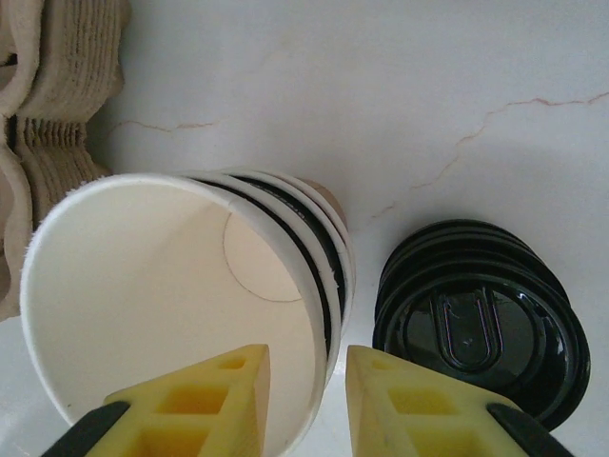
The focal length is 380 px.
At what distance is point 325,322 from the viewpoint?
0.322ft

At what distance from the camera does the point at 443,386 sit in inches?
2.77

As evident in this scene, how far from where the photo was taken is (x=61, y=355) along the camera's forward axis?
0.368 ft

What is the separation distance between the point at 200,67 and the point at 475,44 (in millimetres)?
161

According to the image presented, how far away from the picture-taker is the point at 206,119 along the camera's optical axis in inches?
9.41

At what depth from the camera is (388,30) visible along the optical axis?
0.678 feet

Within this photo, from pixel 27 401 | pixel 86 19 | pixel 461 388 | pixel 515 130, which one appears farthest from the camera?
pixel 27 401

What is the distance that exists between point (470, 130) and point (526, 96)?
3.2 cm

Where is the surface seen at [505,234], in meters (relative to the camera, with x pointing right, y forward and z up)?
(0.104, 0.191, -0.003)

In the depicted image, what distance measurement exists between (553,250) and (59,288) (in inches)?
9.44

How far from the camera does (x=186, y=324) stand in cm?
15.8

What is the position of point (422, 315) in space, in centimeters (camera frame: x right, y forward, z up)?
(6.0, 18.7, -4.4)

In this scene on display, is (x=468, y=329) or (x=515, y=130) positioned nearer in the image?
(x=468, y=329)

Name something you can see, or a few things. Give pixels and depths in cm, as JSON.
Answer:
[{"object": "black lids", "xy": [471, 324], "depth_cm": 18.1}, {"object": "top cup", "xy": [162, 287], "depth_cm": 15.3}]

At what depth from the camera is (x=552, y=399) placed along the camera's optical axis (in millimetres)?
163

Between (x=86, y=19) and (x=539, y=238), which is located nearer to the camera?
(x=86, y=19)

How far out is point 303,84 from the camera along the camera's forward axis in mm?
222

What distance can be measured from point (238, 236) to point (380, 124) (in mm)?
104
